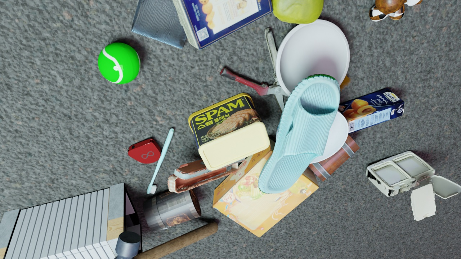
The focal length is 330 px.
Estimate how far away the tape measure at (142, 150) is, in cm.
67.2
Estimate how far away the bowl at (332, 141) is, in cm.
68.2
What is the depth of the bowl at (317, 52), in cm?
61.8
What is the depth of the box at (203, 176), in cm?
67.1
